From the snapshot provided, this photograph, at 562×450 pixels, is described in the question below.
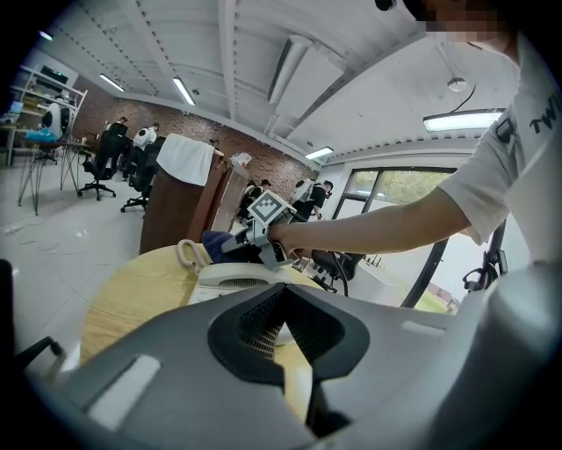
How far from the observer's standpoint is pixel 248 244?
28.5 centimetres

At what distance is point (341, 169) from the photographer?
3.69 meters

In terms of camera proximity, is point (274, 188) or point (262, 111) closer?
point (262, 111)

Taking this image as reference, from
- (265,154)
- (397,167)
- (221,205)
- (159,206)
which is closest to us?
(159,206)

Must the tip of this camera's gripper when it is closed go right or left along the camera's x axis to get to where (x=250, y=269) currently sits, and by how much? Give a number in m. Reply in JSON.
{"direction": "left", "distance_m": 0.073}

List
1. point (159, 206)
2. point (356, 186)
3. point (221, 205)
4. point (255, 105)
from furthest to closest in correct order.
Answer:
point (356, 186), point (255, 105), point (221, 205), point (159, 206)

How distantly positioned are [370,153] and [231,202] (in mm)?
3102

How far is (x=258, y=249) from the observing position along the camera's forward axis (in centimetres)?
29.4

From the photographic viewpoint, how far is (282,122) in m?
2.81

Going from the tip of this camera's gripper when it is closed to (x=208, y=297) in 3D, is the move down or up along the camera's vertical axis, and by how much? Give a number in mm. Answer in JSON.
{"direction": "down", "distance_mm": 83}

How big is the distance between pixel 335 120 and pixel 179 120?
4423 millimetres

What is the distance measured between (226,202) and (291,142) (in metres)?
3.58

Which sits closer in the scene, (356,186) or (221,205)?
(221,205)

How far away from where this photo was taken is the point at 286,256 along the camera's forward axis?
27.6cm

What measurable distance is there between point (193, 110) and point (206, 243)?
503.4 cm

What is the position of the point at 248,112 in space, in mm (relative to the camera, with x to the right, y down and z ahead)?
(-904, -2906, 2896)

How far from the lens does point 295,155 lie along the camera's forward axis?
4.14 metres

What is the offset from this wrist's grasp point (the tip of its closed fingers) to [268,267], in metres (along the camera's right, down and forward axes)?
(-0.039, 0.047, 0.162)

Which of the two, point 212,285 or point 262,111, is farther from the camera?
point 262,111

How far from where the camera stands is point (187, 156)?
60.0 cm

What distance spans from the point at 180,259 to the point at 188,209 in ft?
1.81

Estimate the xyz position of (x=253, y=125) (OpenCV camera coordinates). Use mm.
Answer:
(-900, -2918, 3483)

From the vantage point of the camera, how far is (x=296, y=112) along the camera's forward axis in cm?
206.4

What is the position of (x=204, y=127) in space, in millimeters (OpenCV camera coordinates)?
(-2396, -2861, 3187)

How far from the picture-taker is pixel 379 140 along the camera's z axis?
6.908 feet

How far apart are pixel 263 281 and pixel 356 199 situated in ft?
11.49

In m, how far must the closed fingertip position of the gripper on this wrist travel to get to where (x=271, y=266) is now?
0.17
